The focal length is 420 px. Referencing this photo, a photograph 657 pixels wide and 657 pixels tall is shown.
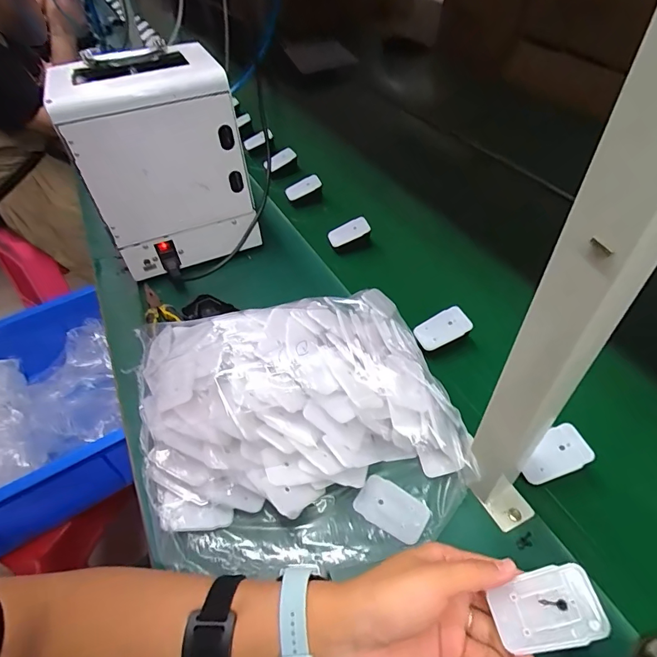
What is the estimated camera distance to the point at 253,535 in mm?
414

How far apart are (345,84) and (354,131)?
0.847 feet

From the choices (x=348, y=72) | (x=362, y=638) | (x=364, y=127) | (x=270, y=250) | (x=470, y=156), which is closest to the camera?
(x=362, y=638)

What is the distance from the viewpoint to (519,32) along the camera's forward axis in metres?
1.490

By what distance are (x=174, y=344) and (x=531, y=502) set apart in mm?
423

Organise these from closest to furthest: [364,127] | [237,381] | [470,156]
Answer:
1. [237,381]
2. [470,156]
3. [364,127]

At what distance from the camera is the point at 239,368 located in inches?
16.87

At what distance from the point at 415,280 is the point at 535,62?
3.176ft

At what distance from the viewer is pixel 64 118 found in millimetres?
493

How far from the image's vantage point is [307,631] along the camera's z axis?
11.65 inches

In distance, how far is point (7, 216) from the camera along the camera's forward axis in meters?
1.280

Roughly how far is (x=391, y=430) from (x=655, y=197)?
1.026 ft

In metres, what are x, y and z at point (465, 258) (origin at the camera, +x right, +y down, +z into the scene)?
(0.329, -0.169, 1.018)

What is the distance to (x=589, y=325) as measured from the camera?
9.48 inches

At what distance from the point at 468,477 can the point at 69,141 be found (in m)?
0.597

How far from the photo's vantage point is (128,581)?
1.120 ft

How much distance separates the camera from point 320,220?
2.905ft

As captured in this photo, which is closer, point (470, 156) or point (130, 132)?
point (130, 132)

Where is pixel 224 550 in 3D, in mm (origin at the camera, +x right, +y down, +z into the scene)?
(-99, 212, 404)

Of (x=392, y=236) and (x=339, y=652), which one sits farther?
(x=392, y=236)

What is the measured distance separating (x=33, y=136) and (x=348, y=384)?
125.7 centimetres

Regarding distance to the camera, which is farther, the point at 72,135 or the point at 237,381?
the point at 72,135

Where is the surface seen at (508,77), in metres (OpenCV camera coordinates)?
(0.631, -0.884, 1.493)
